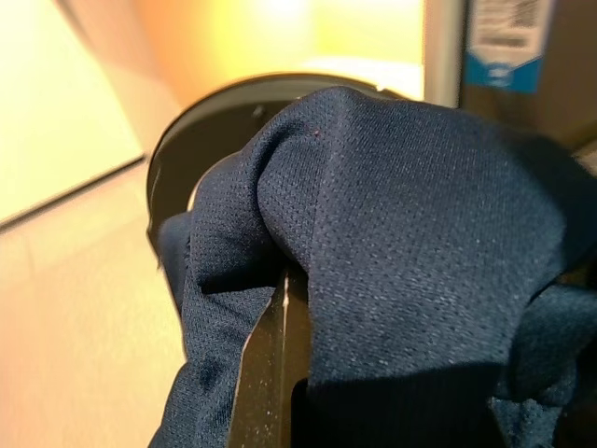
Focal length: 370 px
<question>How much distance separates the camera from point <451, 395>? Round it.</question>
<answer>6 cm</answer>
<question>What depth does the camera see point <455, 386> at? Round it.</question>
<answer>6 cm</answer>
<question>Compare point <403, 206> with point <84, 125>: which one is closer to the camera?</question>
<answer>point <403, 206></answer>
<question>Which sits further from the lens, point <119, 371> or point <318, 83>?</question>
<answer>point <119, 371></answer>
<question>the camera and point <382, 291> more than 9 cm apart?</question>
<answer>no</answer>
<question>how far point <84, 125> from point <455, 386>
Round it.</question>
<answer>173 cm</answer>
